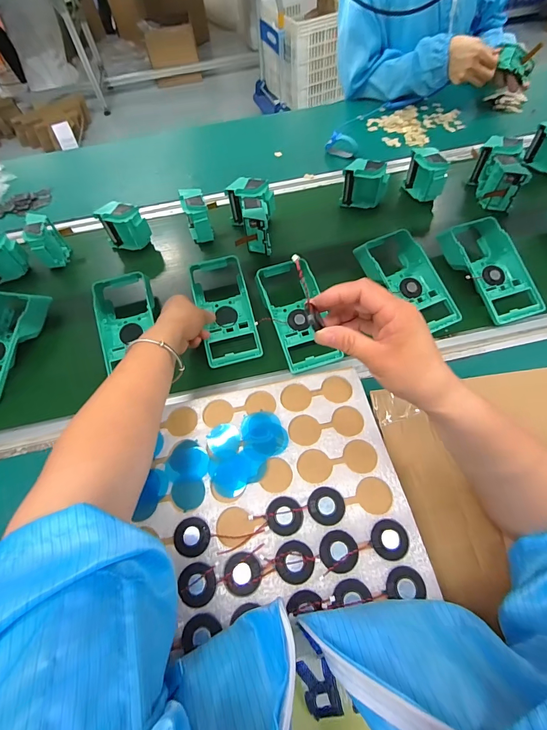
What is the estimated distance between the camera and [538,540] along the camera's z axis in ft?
1.00

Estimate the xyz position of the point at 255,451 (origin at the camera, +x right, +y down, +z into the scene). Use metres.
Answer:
(-0.019, 0.091, 0.365)

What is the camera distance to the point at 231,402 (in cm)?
39.7

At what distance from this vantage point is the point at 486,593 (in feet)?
1.15

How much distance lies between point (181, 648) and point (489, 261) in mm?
668

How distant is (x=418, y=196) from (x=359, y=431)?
549mm

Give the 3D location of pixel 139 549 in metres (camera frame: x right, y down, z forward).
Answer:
(-0.090, 0.125, 0.234)

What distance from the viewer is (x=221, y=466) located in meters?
0.36

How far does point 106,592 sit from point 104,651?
32 millimetres

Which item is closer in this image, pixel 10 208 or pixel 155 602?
pixel 155 602

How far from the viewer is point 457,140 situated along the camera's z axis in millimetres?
928

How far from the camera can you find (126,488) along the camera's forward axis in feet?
0.93

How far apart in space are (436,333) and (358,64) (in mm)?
778

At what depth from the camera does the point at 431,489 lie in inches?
15.90

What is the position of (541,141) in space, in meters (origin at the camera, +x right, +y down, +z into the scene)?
(0.535, -0.445, 0.691)

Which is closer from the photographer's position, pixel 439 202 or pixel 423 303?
pixel 423 303

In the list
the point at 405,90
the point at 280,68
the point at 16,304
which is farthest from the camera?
the point at 280,68

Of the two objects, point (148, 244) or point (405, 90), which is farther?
point (405, 90)

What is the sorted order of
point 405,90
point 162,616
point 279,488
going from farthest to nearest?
point 405,90
point 279,488
point 162,616

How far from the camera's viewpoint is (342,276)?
616 millimetres

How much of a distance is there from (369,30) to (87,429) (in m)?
1.06

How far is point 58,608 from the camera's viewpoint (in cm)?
19.3

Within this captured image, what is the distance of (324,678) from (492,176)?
784 millimetres
